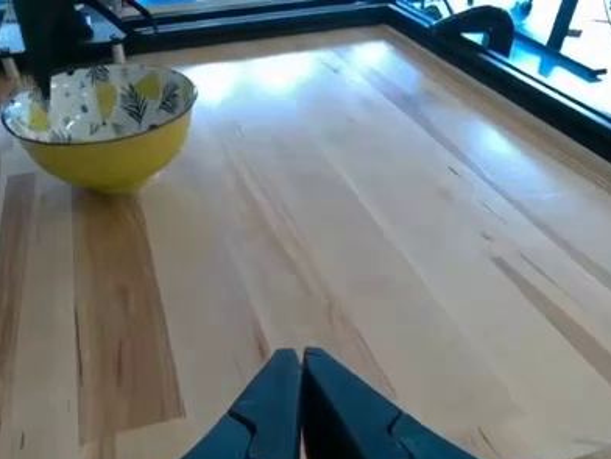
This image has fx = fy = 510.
**Question:** open gripper how much for the bowl @ (123, 96)? A rough figure will do. Tell me briefly.
**Answer:** Best guess: 0.11 m.

**Question:** Tell me how far into the scene the bowl @ (123, 96) sits, measured from the camera. A rough figure will do. Answer in a sentence.
**Answer:** It's about 0.35 m away.

